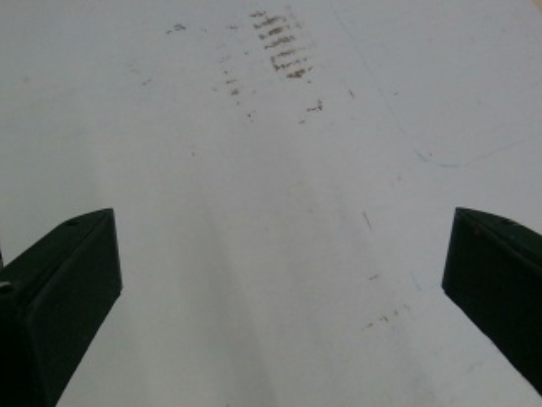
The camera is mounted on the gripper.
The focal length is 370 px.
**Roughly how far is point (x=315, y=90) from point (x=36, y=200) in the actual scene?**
Around 22.3 cm.

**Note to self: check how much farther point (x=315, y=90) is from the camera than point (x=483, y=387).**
Around 5.2 cm.

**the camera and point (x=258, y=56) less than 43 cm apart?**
Yes.

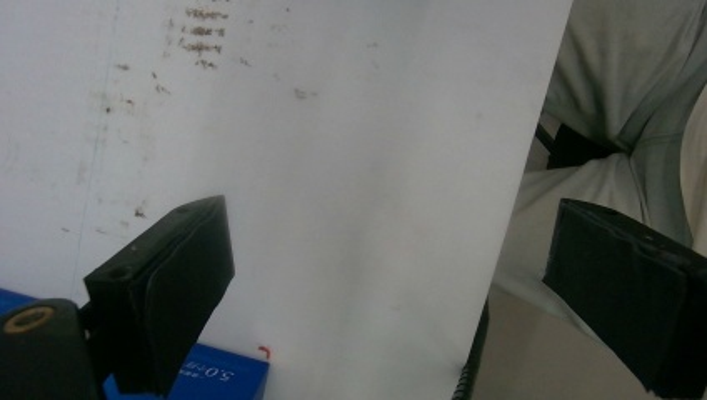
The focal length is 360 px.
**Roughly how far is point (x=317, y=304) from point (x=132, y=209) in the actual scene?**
Around 15.1 cm.

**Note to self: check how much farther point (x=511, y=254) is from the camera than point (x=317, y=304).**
Around 12.4 cm.

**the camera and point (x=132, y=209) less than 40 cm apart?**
Yes.

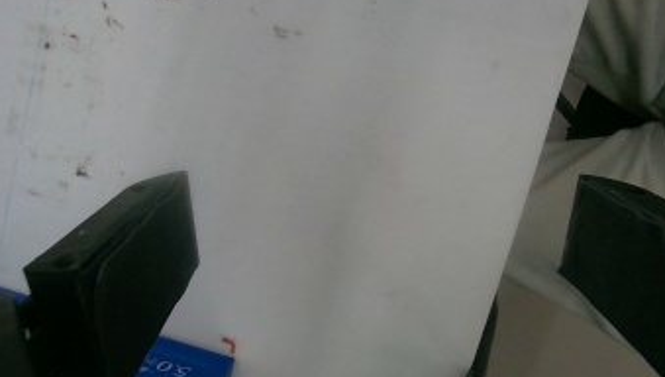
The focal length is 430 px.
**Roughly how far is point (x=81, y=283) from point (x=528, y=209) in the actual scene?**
Around 38.2 cm.

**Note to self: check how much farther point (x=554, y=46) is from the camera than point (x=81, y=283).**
Around 17.7 cm.

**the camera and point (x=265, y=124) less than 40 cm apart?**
Yes.

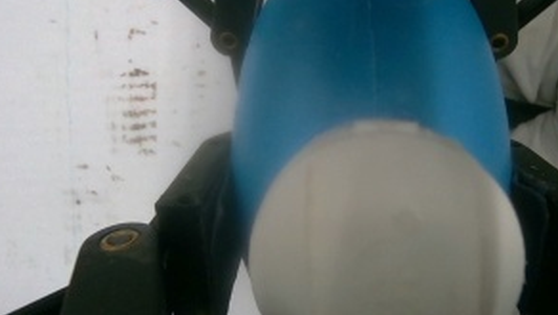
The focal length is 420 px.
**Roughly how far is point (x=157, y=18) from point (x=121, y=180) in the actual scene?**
Around 14.2 cm.

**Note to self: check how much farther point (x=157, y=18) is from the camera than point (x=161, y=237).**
Around 27.8 cm.

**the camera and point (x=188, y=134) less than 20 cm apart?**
No.

